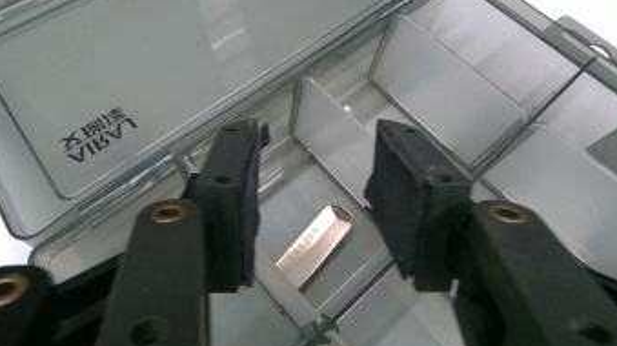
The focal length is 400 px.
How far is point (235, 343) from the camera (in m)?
0.131
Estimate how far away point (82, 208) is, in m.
0.111
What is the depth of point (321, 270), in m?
0.145
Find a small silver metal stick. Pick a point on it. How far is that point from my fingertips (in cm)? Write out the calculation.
Where the fingertips would meet: pixel (326, 160), depth ≈ 11.2 cm
Small silver metal stick: pixel (315, 241), depth ≈ 14.8 cm
Forward = object depth − fingertip depth = 14.8 − 11.2 = 3.6 cm
Right of the fingertips ≈ -0.1 cm
Down from the fingertips ≈ 3.1 cm
Total distance = √(forward² + right² + down²) = √(3.6² + (-0.1)² + 3.1²) = 4.8 cm
